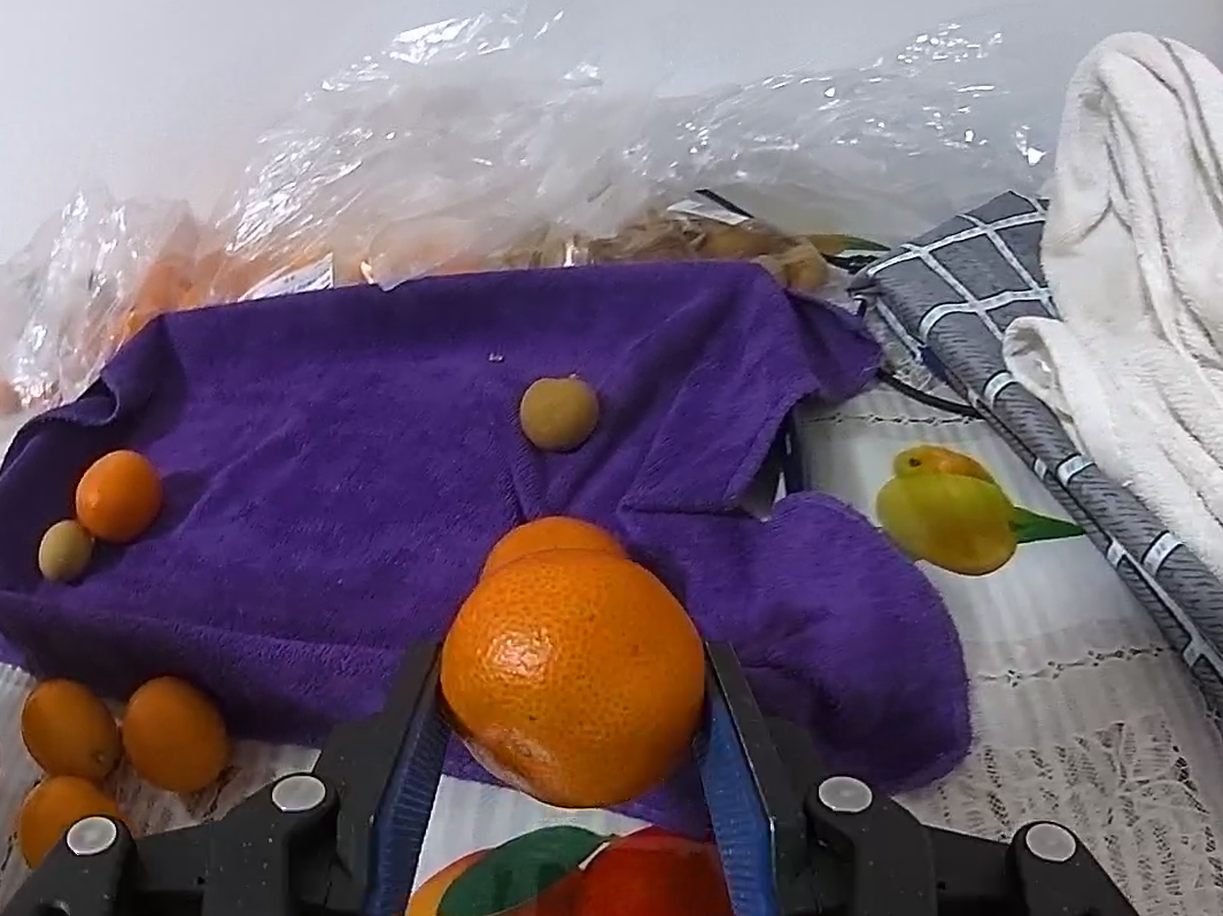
Prompt: Identify the one closer to the camera: the bigger mandarin orange at <572, 660> or the purple terry towel at <342, 458>.
Response: That would be the bigger mandarin orange.

Prompt: Can I get the width of the smaller dull-yellow fruit at <559, 411> in meters?
Response: I'd put it at 0.028 metres.

Prompt: How wide is the bigger mandarin orange at <572, 660> from the gripper's point of view in meters?
Response: Just about 0.039 metres.

Prompt: Say the depth of the smaller dull-yellow fruit at <559, 411>. (Unit: meters)
Response: 0.244 metres.

Prompt: How far is the bigger mandarin orange at <572, 660> located from the purple terry towel at <342, 458> in meters?
Response: It comes to 0.202 metres.

